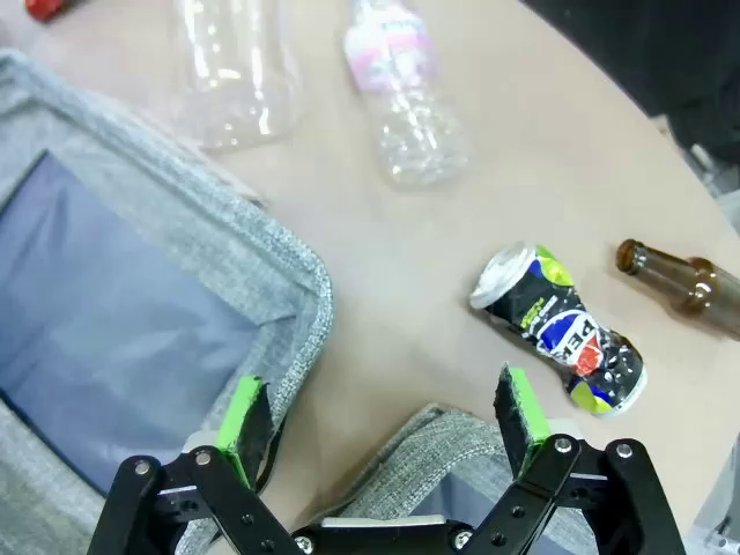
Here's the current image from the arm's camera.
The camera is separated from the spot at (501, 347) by 27 cm.
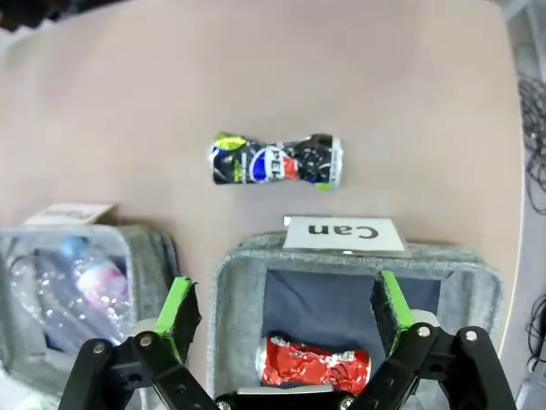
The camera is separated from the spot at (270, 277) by 35 cm.
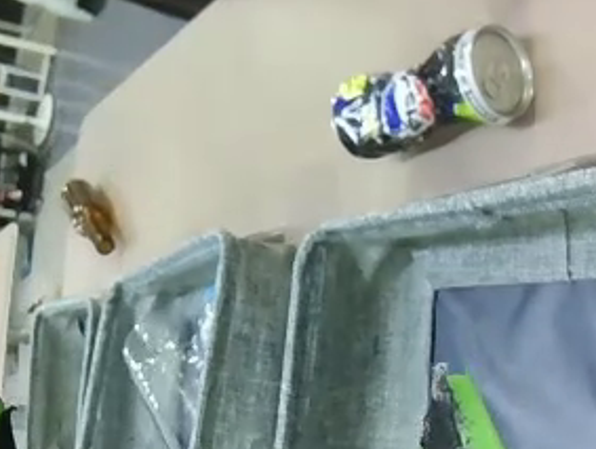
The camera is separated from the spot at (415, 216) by 37 cm.
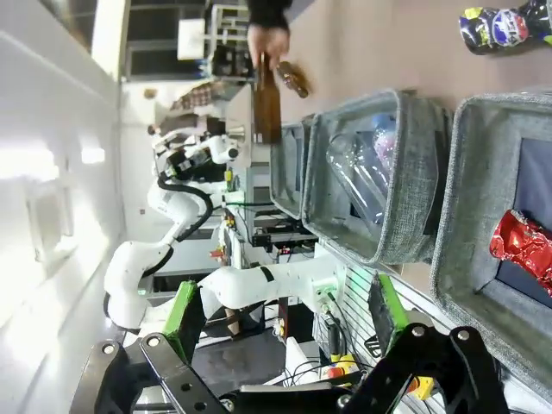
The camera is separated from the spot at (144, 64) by 469 cm.
